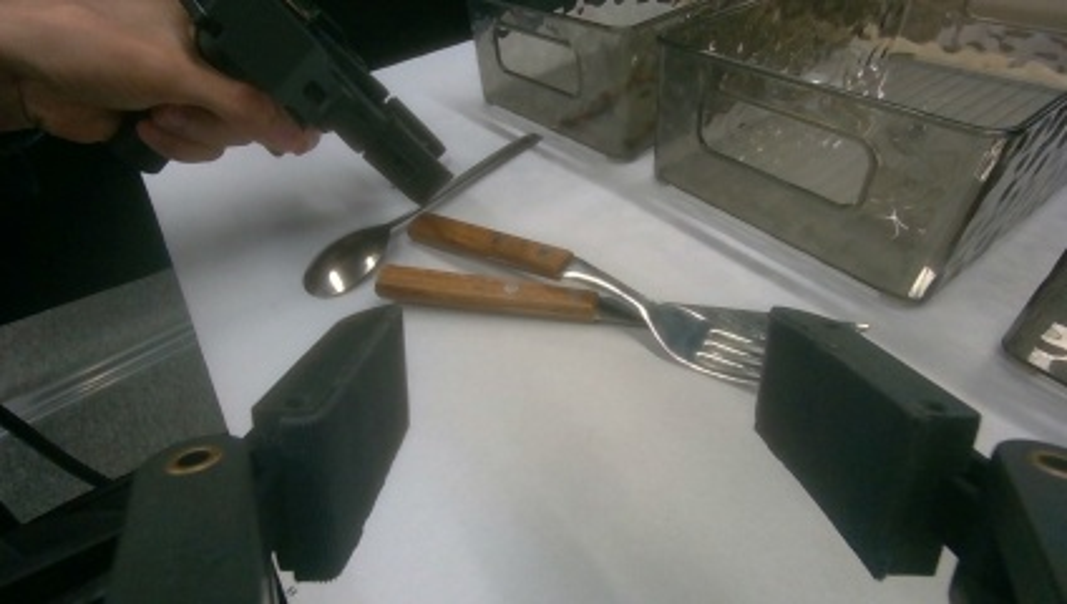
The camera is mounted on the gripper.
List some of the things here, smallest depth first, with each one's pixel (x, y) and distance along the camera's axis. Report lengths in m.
clear gray plastic bin: [1038, 335], 0.187 m
clear gray plastic bin: [889, 144], 0.195 m
wooden handle fork: [434, 230], 0.273 m
silver metal spoon: [353, 257], 0.275 m
clear gray plastic bin: [585, 71], 0.310 m

